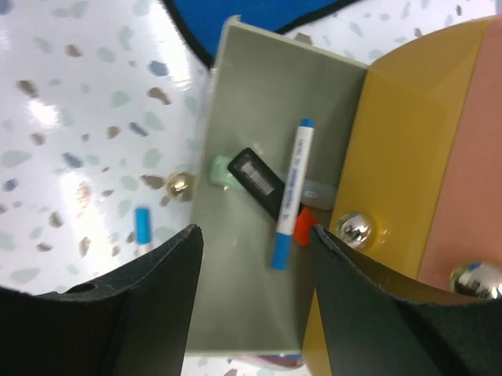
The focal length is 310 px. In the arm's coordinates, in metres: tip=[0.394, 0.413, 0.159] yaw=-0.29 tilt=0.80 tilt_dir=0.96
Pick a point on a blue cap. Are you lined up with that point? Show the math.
Blue cap: pixel (142, 213)
Where the gripper would land if it went straight down: (214, 198)
Offset right in the picture: about -0.058 m
Offset up in the picture: about -0.015 m
Picture right, in the arm's axes = (cos(yaw), sin(yaw)) = (cos(-0.29), sin(-0.29)) = (0.958, -0.286)
Picture up, in the arm's axes = (-sin(yaw), cos(yaw)) = (0.286, 0.958)
Move = offset right * picture right + offset up * picture up = -0.058 * (0.958, -0.286) + (-0.015) * (0.286, 0.958) = (-0.060, 0.002) m
Target = tip + move = (0.394, 0.413) + (-0.060, 0.002) = (0.334, 0.415) m
Length of the move = sqrt((-0.060)^2 + 0.002^2) = 0.060 m
Lined up (within 0.02 m)? 0.060 >= 0.02, so no
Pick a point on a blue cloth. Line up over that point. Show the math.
Blue cloth: pixel (199, 19)
Where the gripper would land if it went straight down: (214, 198)
Offset right in the picture: about -0.005 m
Offset up in the picture: about 0.148 m
Picture right, in the arm's axes = (cos(yaw), sin(yaw)) = (cos(-0.29), sin(-0.29)) = (0.958, -0.286)
Picture up, in the arm's axes = (-sin(yaw), cos(yaw)) = (0.286, 0.958)
Move = offset right * picture right + offset up * picture up = -0.005 * (0.958, -0.286) + 0.148 * (0.286, 0.958) = (0.038, 0.143) m
Target = tip + move = (0.394, 0.413) + (0.038, 0.143) = (0.432, 0.556) m
Length of the move = sqrt(0.038^2 + 0.143^2) = 0.148 m
Lined up before moving (within 0.02 m)? 0.148 >= 0.02, so no
